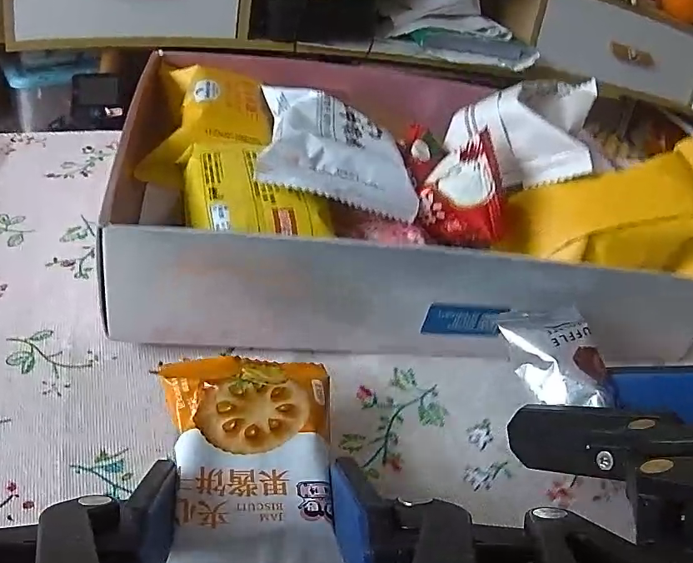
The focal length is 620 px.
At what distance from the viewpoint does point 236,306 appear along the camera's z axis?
0.655 feet

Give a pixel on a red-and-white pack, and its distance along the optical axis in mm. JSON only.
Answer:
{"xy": [463, 190], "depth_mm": 231}

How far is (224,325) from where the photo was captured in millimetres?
204

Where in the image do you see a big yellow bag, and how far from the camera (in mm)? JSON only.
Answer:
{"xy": [634, 223], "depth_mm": 229}

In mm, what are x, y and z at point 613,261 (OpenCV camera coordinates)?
(108, -9, 235)

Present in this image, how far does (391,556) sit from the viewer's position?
95mm

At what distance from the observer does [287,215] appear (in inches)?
8.44

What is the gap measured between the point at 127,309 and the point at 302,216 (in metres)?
0.068

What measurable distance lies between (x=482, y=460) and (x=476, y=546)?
0.105 m

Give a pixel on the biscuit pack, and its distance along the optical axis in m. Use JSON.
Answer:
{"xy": [251, 466], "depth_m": 0.144}

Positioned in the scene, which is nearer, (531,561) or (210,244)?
(531,561)

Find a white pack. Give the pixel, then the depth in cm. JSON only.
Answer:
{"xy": [334, 148], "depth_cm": 22.8}

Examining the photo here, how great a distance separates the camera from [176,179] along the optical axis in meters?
0.245

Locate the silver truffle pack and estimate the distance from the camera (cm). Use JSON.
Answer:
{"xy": [555, 365], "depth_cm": 18.4}

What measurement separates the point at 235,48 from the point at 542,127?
858 millimetres

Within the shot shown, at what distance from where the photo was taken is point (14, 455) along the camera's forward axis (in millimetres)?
161

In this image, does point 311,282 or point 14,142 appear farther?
point 14,142

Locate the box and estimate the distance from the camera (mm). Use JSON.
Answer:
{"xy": [384, 298], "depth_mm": 207}

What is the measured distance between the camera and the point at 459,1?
105.1 centimetres

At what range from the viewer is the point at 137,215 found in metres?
0.237

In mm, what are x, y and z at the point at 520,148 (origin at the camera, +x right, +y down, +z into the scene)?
(75, -56, 253)

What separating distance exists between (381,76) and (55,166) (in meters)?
0.193

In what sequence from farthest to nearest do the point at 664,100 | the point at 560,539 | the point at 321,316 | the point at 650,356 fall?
the point at 664,100 > the point at 650,356 > the point at 321,316 > the point at 560,539
